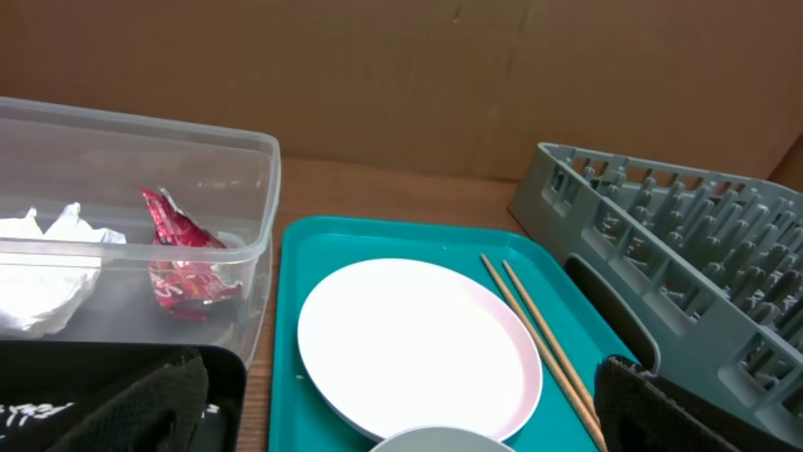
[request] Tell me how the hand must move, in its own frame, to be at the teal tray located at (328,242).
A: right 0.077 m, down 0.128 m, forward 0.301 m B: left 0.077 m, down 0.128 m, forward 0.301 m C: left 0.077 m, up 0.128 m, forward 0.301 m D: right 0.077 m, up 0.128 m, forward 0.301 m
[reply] B
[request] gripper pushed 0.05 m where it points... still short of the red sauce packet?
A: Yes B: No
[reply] A
